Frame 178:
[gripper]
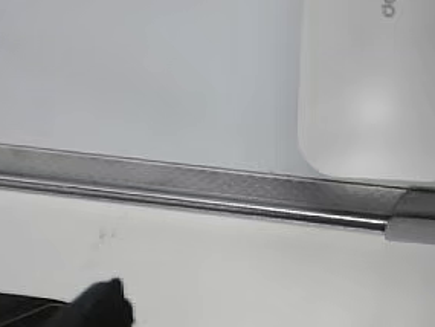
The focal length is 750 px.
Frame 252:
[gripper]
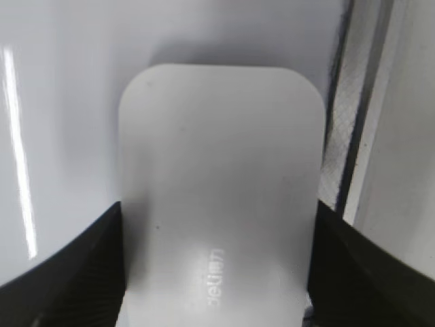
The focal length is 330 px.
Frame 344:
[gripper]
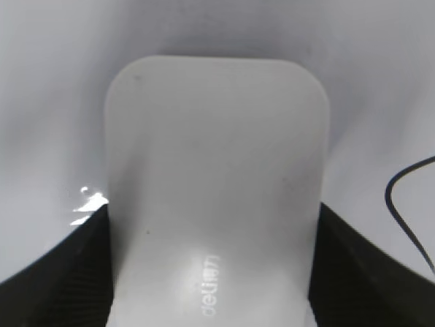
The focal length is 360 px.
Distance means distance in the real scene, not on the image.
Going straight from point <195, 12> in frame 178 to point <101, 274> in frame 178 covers 11.1 cm.
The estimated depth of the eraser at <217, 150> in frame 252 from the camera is 9.8 cm.
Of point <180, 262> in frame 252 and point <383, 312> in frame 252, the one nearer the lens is point <383, 312> in frame 252.
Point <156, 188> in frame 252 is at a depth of 10.0 cm.
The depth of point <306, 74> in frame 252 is 12.2 cm.
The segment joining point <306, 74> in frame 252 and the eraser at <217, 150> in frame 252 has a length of 4.9 cm.
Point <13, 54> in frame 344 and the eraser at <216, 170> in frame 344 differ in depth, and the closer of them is the eraser at <216, 170> in frame 344.
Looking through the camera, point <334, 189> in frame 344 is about 15.7 cm away.
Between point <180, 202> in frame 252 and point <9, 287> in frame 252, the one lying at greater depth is point <180, 202> in frame 252.
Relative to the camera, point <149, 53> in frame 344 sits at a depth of 12.5 cm.
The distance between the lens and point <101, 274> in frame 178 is 30.8 cm.
